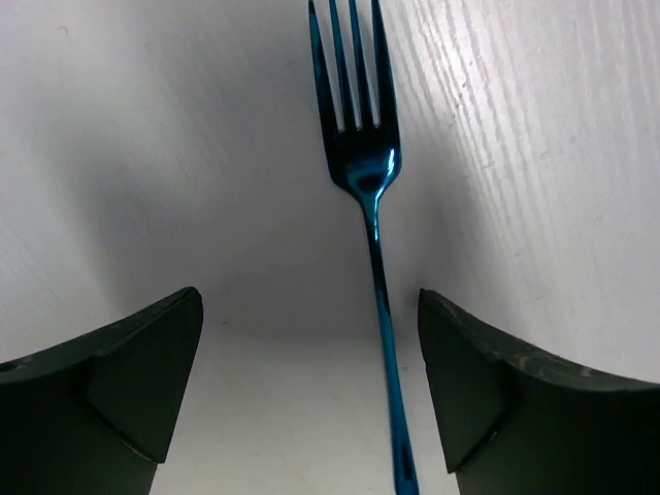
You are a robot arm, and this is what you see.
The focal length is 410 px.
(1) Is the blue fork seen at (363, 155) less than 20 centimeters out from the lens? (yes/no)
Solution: yes
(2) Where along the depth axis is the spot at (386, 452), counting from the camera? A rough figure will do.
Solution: 19 centimeters
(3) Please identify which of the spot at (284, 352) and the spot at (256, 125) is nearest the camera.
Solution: the spot at (256, 125)
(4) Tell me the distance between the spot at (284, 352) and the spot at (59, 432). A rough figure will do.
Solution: 10 centimeters
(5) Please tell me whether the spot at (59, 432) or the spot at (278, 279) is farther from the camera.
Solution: the spot at (278, 279)
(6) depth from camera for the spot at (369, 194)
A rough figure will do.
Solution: 13 centimeters
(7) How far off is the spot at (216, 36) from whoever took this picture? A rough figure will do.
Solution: 12 centimeters
